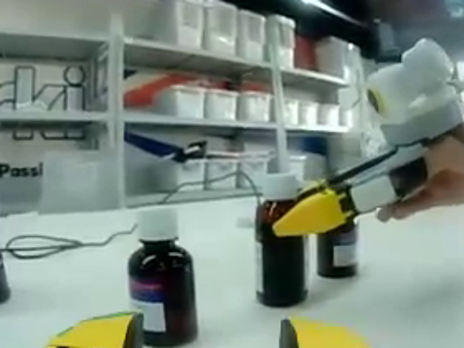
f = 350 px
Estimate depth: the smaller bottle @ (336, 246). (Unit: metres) about 0.342 metres
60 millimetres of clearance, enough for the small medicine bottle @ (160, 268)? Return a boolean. true
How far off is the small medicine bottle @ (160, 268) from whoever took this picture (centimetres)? about 22.8 centimetres
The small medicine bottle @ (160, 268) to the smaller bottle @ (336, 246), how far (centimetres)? about 20.2 centimetres
